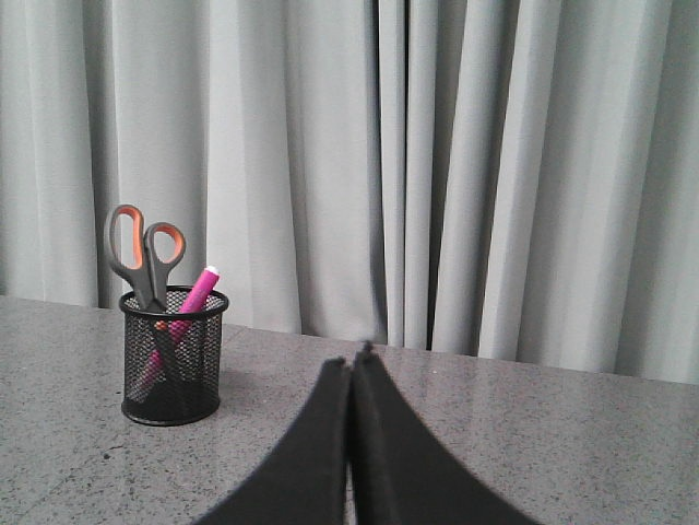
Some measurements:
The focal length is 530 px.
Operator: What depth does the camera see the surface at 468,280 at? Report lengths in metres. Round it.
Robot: ~0.67 metres
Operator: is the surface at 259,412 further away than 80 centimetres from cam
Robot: no
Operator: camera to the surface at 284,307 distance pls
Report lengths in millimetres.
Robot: ~708 millimetres
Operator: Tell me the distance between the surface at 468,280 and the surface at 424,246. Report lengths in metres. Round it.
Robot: ~0.07 metres
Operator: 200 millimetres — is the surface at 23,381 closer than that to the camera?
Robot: no
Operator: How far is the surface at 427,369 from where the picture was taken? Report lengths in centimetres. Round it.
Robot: ~61 centimetres
